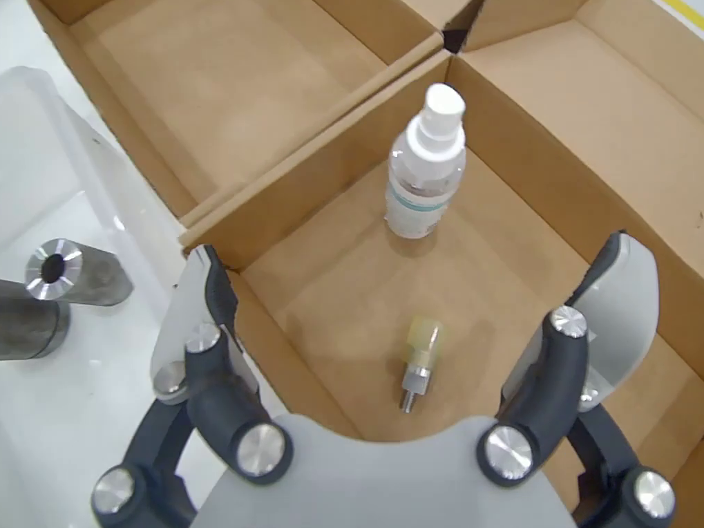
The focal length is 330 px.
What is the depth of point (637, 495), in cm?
6.2
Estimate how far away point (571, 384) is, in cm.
7.1
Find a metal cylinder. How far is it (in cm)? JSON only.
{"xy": [59, 271], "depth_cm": 19.5}
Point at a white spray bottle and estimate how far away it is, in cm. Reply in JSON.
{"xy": [427, 172], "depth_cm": 15.6}
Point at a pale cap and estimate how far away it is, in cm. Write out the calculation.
Position in the image: (421, 359)
Endpoints: (416, 365), (429, 318)
Size in pixels = √((429 - 416)² + (365 - 318)²) = 49 px
Physical size ≈ 3.1 cm
Depth = focal length · physical size / size in pixels = 330 · 3.1 / 49 = 20.9 cm
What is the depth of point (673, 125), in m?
0.28
